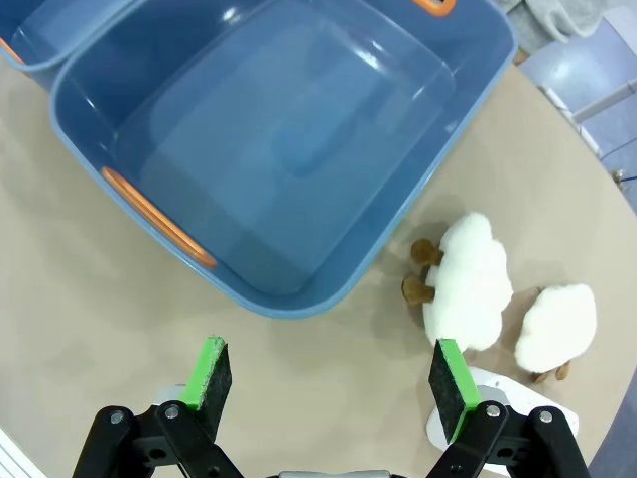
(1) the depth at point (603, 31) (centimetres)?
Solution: 157.5
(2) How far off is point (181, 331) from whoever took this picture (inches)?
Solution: 9.4
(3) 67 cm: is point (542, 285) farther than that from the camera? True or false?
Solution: False.
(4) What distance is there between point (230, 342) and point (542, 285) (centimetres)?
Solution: 27.2
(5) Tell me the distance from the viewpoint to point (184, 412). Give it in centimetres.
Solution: 8.8
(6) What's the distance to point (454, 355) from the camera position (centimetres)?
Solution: 11.5
